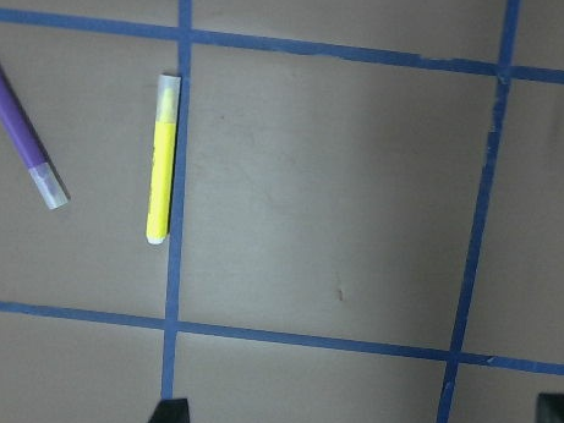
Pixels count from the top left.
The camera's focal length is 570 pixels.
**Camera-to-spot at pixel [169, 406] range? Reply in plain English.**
14.1 centimetres.

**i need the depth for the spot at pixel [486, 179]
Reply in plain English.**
Its depth is about 43.7 centimetres.

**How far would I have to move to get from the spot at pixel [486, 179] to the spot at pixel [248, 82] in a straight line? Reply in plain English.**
Around 19.9 centimetres, point to point.

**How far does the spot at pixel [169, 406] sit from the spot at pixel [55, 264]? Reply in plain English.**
About 37.4 centimetres apart.

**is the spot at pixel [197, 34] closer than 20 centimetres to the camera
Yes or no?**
No.

